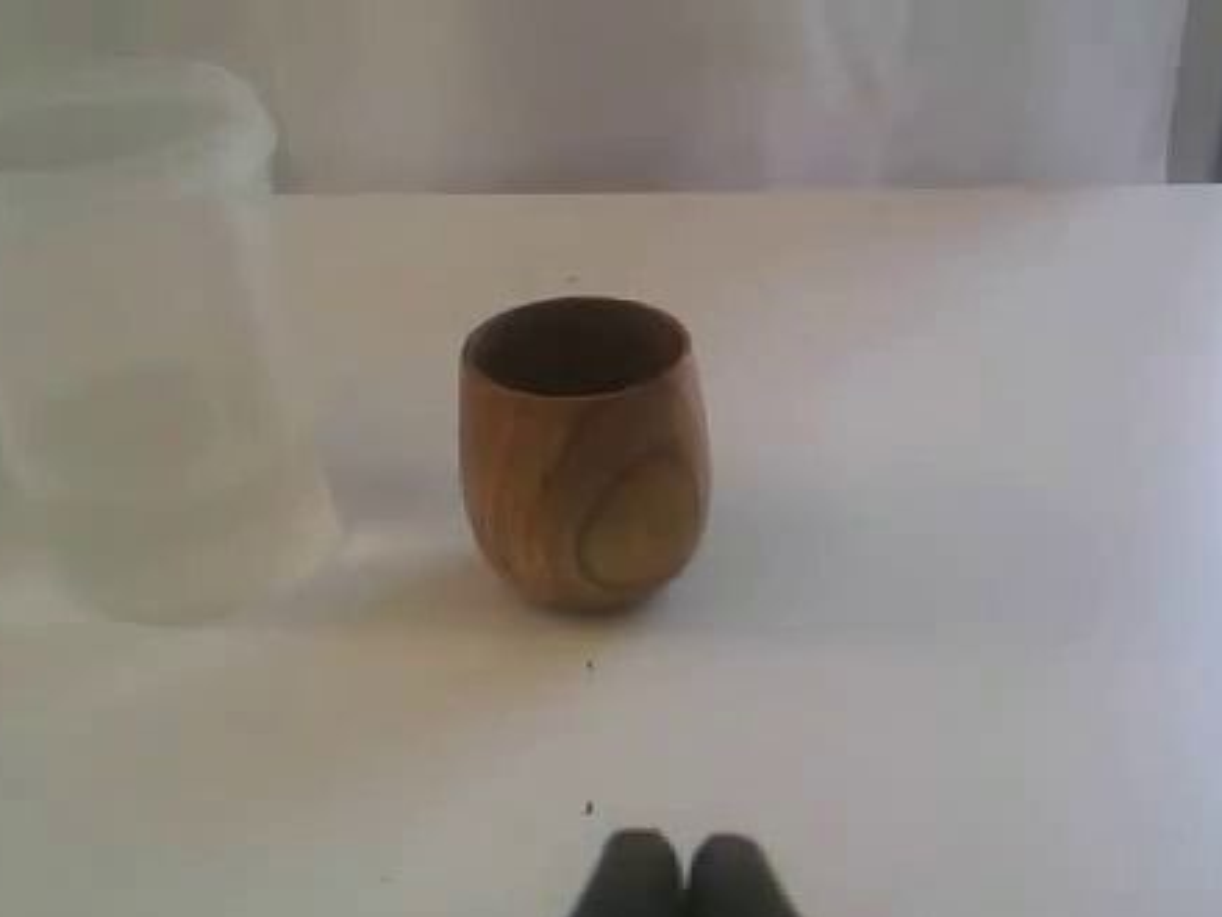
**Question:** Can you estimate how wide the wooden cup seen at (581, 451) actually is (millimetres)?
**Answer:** roughly 80 mm

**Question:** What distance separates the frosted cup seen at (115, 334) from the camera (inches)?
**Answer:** Close to 15.6 in.

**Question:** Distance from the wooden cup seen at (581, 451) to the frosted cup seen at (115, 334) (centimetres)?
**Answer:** Best guess: 13.8 cm.

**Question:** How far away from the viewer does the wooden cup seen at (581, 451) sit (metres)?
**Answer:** The depth is 0.412 m.

